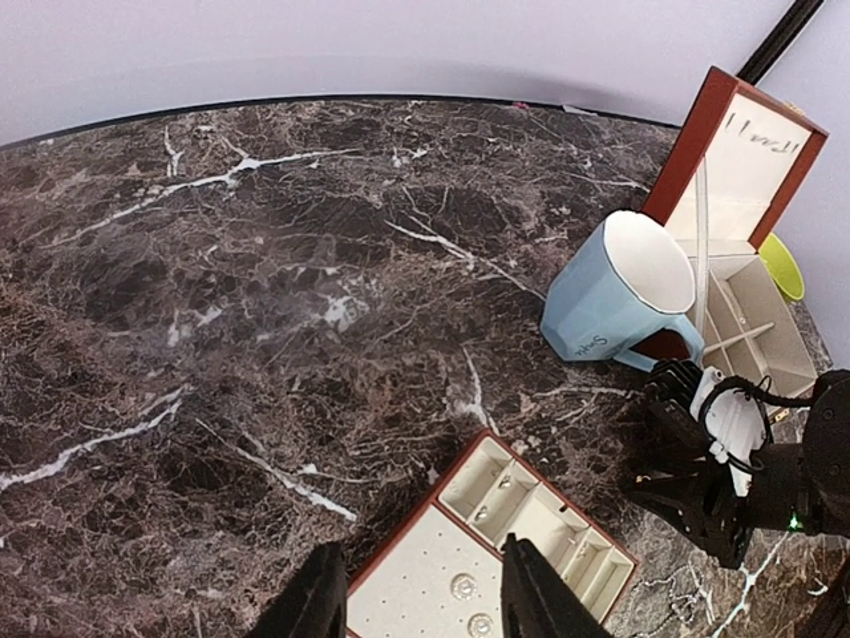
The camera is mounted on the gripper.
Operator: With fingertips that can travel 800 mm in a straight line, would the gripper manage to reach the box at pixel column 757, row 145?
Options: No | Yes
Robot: Yes
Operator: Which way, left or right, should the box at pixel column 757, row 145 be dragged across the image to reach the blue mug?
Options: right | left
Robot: left
